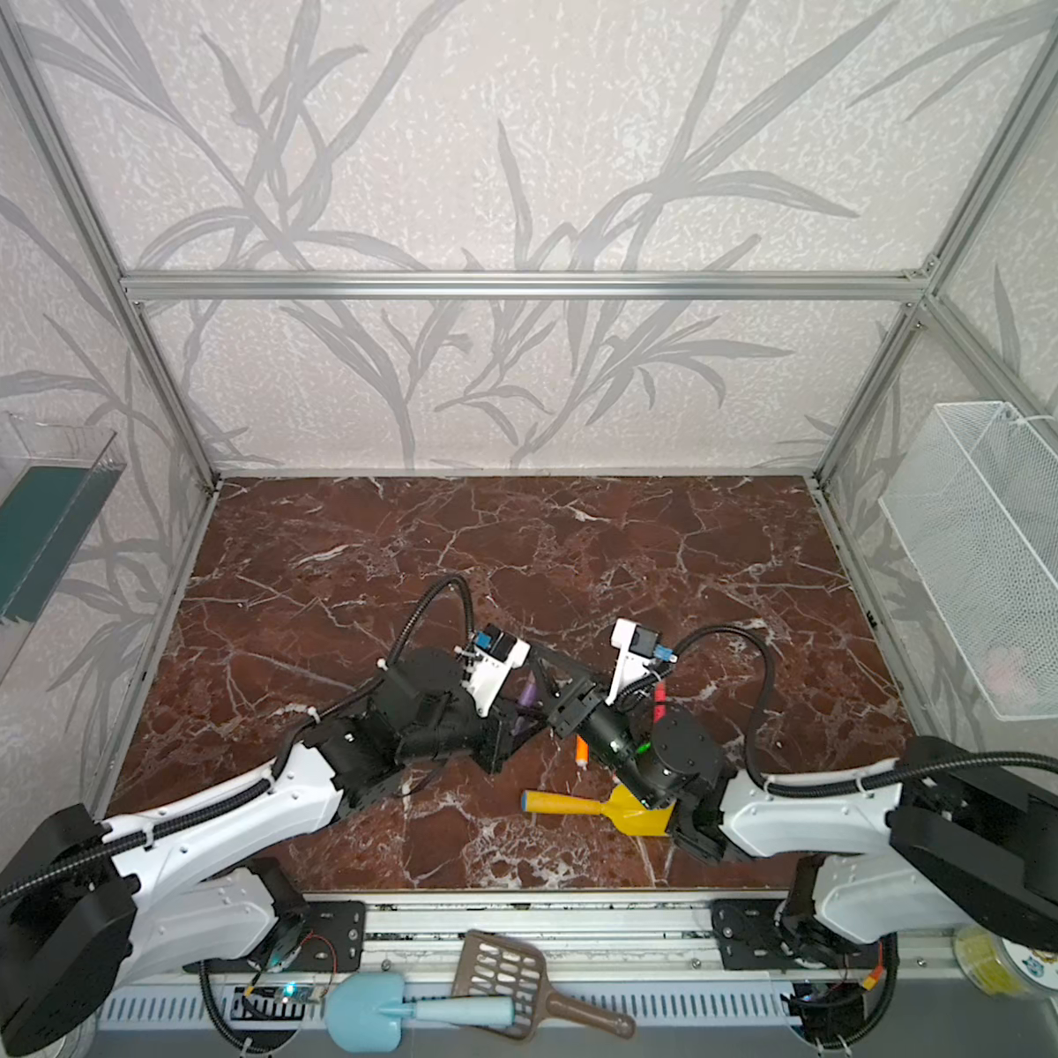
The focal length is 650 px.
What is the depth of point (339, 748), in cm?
59.5
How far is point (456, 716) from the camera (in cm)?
67.4
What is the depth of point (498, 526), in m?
1.163
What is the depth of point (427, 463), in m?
1.270
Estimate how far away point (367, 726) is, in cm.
63.3
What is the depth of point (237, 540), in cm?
113.9
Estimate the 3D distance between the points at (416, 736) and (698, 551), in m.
0.669
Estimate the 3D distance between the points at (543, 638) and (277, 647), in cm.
41.4
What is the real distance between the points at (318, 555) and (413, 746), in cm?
55.2
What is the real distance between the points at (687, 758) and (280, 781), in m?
0.357
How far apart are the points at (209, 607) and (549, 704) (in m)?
0.624
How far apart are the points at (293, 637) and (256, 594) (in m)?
0.111
